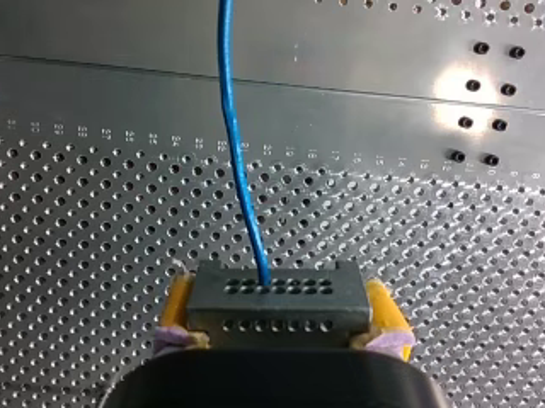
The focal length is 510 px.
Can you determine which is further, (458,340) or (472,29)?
(458,340)

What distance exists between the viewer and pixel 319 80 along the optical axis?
17.08 inches

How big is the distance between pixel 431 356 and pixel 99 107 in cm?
39.2

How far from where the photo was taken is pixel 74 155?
45.0 cm

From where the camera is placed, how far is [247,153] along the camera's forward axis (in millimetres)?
451

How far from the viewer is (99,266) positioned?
0.480 metres

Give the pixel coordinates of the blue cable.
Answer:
(237, 145)

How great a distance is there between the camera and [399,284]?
488 mm

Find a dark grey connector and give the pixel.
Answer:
(276, 300)

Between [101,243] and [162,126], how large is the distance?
0.125 metres

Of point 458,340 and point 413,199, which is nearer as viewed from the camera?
point 413,199

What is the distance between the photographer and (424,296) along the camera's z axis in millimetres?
492

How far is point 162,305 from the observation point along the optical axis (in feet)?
1.614

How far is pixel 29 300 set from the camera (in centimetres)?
48.9

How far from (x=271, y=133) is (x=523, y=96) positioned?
216 millimetres

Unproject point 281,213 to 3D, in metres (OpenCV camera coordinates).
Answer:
(0.009, 0.009, 0.467)

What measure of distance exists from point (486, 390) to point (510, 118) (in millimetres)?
277

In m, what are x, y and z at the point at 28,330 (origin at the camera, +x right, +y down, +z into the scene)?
(-0.238, 0.124, 0.498)
